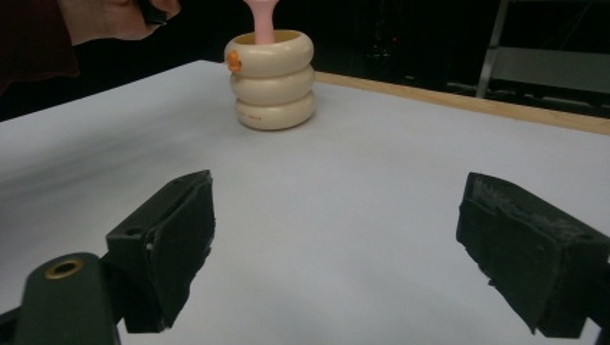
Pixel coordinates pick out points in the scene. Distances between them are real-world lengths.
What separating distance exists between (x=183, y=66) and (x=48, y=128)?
0.286m

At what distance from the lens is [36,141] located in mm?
402

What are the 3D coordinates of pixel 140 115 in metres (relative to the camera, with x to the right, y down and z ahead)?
(-0.235, -0.081, 0.446)

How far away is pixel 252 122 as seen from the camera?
1.219ft

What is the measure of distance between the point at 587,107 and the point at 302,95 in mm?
1946

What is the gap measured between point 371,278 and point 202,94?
0.415 metres

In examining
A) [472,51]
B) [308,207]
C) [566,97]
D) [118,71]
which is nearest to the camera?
[308,207]

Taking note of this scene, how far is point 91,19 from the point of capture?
0.257 meters

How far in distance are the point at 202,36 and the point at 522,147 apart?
0.941 m

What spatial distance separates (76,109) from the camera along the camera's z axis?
19.12 inches

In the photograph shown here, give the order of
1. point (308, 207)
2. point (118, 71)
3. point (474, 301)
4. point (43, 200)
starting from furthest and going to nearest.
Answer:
point (118, 71) → point (43, 200) → point (308, 207) → point (474, 301)

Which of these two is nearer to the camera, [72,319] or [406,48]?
[72,319]

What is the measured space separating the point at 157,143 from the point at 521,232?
15.02 inches

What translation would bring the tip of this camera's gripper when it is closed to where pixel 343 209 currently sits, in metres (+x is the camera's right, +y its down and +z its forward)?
(0.023, 0.024, 0.144)

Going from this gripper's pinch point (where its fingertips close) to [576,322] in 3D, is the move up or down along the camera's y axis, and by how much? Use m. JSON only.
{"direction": "down", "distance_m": 0.024}

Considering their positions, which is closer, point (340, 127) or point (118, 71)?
point (340, 127)

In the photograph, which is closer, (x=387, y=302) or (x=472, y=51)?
(x=387, y=302)

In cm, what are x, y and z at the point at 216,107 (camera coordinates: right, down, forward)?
(-12.8, -9.4, 45.4)

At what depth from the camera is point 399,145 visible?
0.331 meters

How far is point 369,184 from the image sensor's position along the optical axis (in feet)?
0.921

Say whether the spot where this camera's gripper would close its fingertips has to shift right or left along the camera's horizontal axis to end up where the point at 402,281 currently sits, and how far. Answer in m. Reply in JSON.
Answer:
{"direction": "right", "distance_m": 0.053}

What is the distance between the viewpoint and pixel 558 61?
4.371 feet

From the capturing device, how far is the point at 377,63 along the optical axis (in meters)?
1.823

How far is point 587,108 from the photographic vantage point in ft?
5.293

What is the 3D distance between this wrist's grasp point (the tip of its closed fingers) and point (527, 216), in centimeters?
6.0

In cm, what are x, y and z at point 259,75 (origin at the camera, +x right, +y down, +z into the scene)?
(-4.8, -10.3, 33.5)

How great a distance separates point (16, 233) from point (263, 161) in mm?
217
